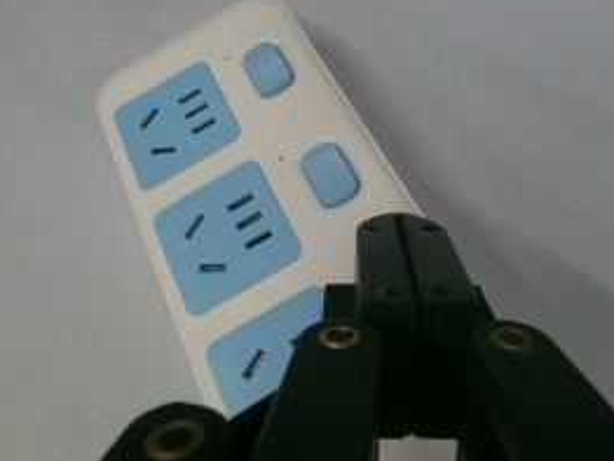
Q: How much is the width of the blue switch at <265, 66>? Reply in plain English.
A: Just about 1.1 cm.
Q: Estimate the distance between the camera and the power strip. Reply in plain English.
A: 14.3 cm, roughly.
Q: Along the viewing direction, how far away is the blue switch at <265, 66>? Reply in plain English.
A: About 15.3 cm.
